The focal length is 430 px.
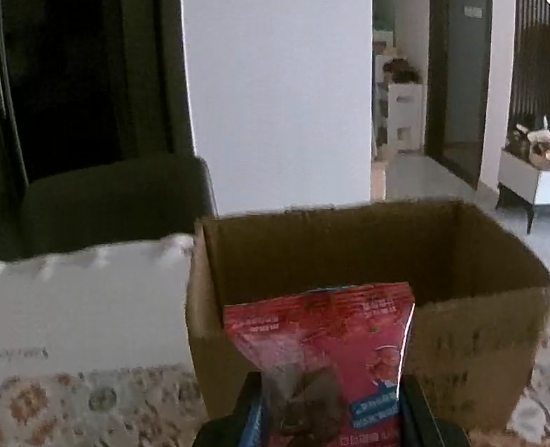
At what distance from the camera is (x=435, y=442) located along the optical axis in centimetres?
7.5

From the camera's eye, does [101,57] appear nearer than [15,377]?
No

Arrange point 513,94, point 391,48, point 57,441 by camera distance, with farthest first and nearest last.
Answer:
point 391,48 → point 513,94 → point 57,441

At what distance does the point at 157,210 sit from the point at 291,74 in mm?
789

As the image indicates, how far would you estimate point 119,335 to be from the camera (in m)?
0.457

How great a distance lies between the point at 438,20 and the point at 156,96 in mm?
2591

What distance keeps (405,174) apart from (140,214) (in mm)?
2633

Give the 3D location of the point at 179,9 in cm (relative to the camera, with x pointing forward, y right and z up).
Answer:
(118.1, -30.6, 65.5)

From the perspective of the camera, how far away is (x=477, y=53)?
2.581m

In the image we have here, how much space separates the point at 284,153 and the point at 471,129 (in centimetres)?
197.7

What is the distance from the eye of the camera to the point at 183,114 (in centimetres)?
132.4

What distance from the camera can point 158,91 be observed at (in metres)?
1.389

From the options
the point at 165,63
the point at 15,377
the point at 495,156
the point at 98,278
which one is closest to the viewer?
the point at 15,377

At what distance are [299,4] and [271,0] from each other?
3.42 inches

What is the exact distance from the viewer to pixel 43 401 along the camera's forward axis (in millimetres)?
368

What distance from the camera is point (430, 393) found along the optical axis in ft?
0.814

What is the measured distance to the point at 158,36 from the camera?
128.8 centimetres

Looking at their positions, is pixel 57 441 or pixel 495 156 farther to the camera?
pixel 495 156

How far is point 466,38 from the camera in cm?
272.9

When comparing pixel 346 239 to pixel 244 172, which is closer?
pixel 346 239

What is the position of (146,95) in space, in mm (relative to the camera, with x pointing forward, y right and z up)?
(1416, -452, 450)

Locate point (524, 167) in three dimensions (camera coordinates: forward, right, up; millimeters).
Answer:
(2024, 1317, 334)
